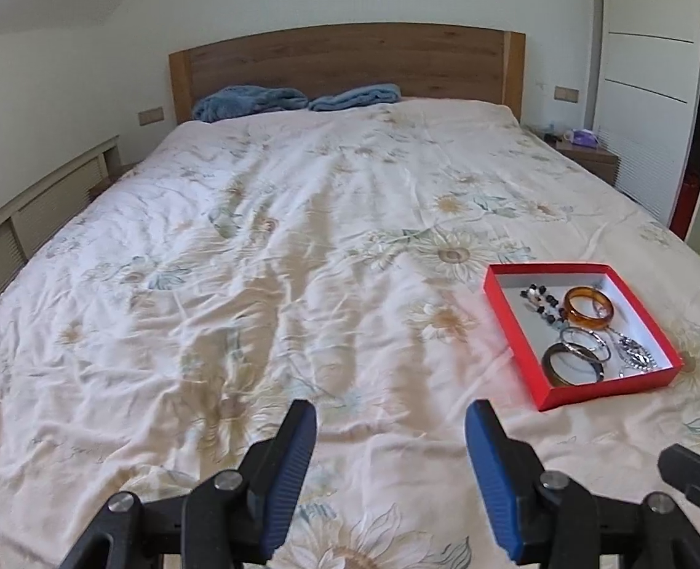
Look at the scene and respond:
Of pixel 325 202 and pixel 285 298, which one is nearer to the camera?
pixel 285 298

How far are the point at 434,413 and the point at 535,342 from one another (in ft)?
0.509

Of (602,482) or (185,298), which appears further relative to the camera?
(185,298)

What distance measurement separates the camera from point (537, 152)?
113.6 centimetres

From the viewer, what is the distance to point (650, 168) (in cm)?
133.9

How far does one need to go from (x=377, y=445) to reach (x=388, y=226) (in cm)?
43.4

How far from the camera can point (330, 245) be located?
2.032 feet

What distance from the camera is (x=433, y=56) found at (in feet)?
5.377

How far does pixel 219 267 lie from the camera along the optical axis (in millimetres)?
574

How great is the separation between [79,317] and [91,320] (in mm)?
37

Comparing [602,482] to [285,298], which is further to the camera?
[285,298]

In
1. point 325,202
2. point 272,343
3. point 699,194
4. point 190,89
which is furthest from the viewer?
point 190,89

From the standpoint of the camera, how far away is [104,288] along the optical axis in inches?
22.20

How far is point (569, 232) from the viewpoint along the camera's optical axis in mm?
598

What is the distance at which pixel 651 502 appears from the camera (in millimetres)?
54

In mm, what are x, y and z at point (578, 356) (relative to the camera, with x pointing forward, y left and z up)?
(372, -262, -81)

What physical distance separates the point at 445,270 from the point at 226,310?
0.307 meters

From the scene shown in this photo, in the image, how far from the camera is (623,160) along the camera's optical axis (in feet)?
5.076

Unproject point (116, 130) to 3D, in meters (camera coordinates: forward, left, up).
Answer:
(1.833, 1.431, 0.939)

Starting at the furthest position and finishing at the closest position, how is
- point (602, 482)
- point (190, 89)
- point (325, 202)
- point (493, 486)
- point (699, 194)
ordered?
point (190, 89) > point (699, 194) > point (325, 202) > point (602, 482) > point (493, 486)

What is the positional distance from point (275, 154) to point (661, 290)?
1061 millimetres

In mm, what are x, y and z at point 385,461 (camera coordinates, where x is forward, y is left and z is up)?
(291, -27, -148)

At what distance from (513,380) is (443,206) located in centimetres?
43.8
